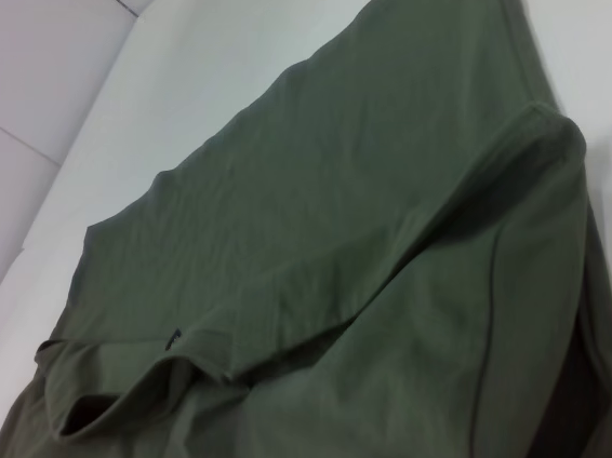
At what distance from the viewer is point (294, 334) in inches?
13.56

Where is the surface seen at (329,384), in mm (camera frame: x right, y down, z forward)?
(10, 70, 295)

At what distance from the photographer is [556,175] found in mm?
279

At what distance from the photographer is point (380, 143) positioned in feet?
1.29

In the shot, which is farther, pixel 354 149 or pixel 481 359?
pixel 354 149

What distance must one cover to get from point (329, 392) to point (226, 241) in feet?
0.68

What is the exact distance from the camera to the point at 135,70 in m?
1.09

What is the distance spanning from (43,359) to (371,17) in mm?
422

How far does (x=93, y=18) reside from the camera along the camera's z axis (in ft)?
4.21

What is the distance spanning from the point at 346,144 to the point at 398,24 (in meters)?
0.11

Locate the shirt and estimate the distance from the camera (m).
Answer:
[375, 242], 0.340 m

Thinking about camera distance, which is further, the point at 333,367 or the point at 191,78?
the point at 191,78

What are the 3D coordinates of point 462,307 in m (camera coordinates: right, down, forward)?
(0.064, 0.032, 0.268)

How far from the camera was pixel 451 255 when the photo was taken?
0.948 feet

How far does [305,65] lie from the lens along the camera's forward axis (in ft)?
1.80

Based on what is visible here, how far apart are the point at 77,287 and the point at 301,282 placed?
387 mm

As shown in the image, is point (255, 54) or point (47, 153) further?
point (47, 153)

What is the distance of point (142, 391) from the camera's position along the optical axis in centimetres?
41.8
